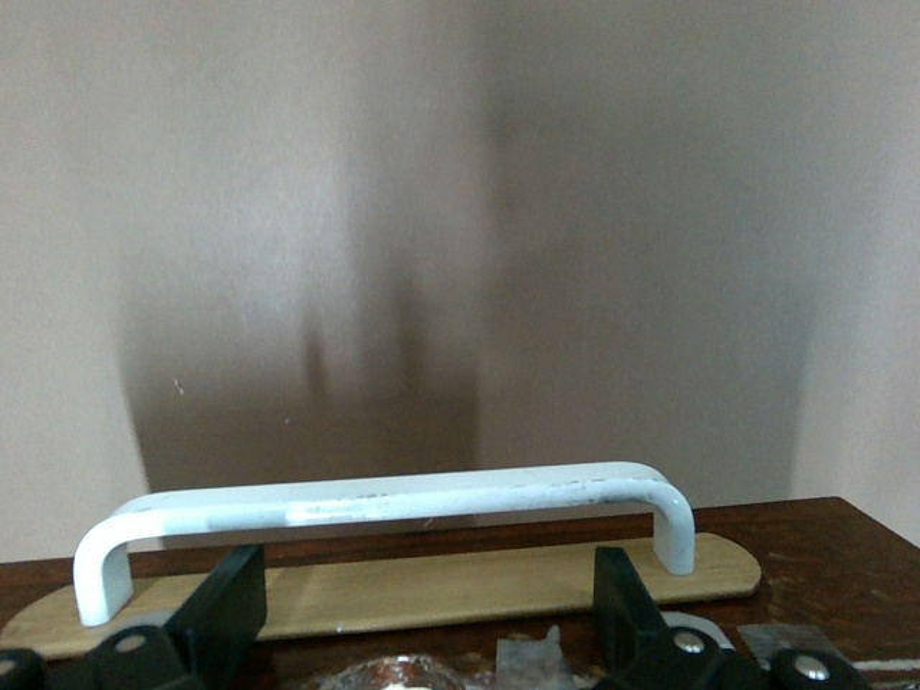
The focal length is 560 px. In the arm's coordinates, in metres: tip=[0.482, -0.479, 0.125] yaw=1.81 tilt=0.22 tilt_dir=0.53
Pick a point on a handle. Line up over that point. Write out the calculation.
Handle: pixel (388, 496)
Going straight down, the gripper lands at: (427, 396)
Error right in the image: about -0.010 m
Error up in the image: about 0.025 m (measured parallel to the ground, though from here the point appears below the landing spot)
Image right, in the arm's axes = (cos(yaw), sin(yaw)) = (cos(1.81), sin(1.81)) = (-0.237, 0.972)
Image up, in the arm's axes = (-sin(yaw), cos(yaw)) = (-0.972, -0.237)
Move = error right * image right + error up * image up = -0.010 * (-0.237, 0.972) + 0.025 * (-0.972, -0.237) = (-0.022, -0.016) m
New position = tip + move = (0.482, -0.479) + (-0.022, -0.016) = (0.460, -0.495) m
Length of the move = sqrt((-0.022)^2 + (-0.016)^2) = 0.027 m
Lined up before the move (within 0.02 m)? 0.027 >= 0.02, so no
